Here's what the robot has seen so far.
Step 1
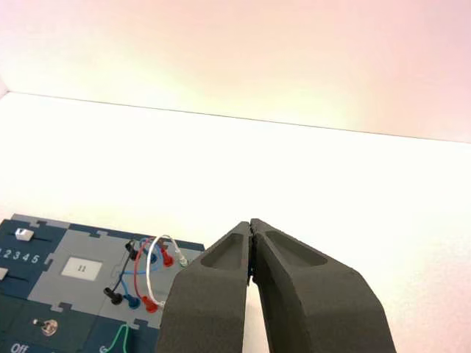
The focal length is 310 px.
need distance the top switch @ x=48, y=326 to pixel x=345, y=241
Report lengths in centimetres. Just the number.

40.4

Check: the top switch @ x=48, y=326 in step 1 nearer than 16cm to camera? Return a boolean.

False

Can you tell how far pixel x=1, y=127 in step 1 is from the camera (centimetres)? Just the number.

74.4

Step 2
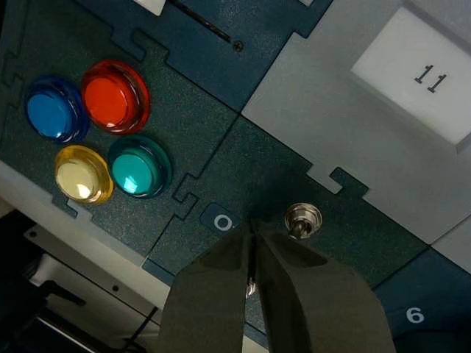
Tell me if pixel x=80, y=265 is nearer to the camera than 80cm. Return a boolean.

True

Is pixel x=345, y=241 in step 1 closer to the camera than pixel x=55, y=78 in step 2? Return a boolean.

False

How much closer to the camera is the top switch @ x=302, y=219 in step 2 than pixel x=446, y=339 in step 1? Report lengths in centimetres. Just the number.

23.9

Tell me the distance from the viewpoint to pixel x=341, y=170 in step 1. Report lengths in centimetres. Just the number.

55.5

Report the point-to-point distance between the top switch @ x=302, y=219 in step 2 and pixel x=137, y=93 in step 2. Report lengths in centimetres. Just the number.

9.0

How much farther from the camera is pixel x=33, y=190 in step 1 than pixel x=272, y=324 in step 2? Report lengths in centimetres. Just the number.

50.1

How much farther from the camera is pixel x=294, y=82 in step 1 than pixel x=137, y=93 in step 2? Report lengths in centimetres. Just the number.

43.6

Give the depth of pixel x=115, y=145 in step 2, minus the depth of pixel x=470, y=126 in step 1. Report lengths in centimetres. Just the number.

-38.9

